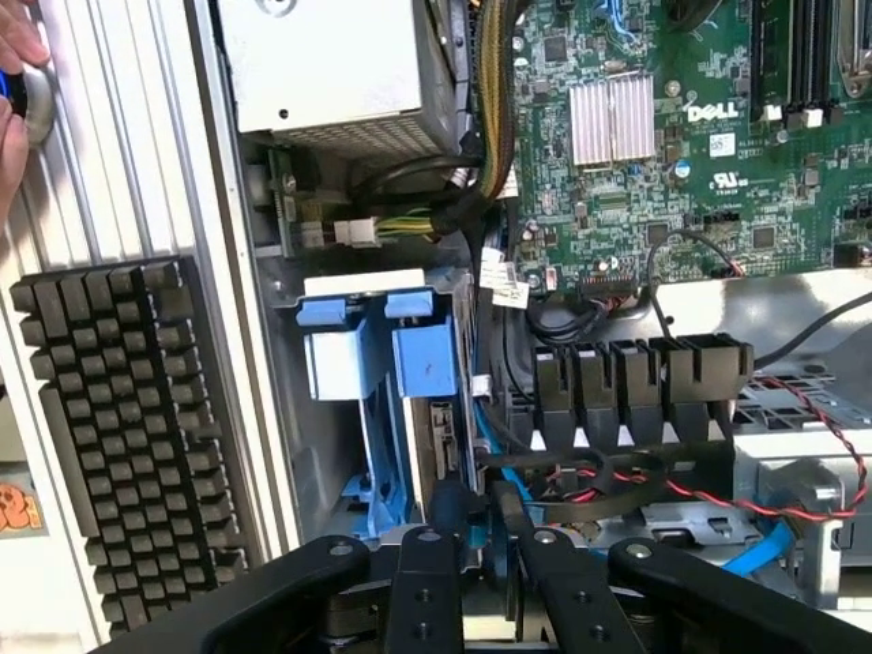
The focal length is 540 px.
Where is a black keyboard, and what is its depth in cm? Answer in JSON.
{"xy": [131, 395], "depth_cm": 36.4}
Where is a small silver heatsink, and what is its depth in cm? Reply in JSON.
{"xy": [613, 109], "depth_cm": 29.2}
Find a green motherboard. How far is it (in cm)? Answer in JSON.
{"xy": [777, 187], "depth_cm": 29.8}
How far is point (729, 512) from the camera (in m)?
0.26
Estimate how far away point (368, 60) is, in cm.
17.0
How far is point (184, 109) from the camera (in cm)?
35.0
